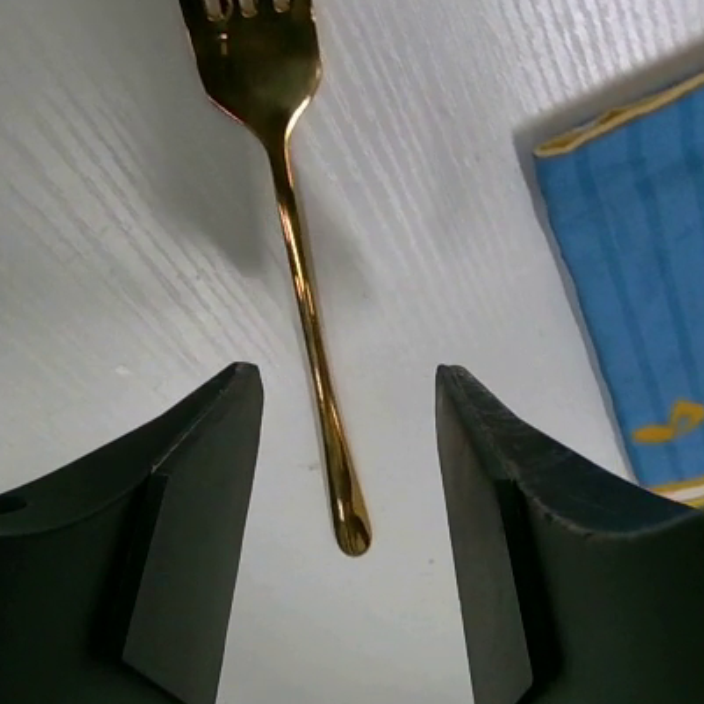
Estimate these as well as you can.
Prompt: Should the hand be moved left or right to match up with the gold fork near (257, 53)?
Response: Left, that's it.

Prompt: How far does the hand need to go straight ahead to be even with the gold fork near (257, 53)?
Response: Roughly 3.5 centimeters ahead of the tips.

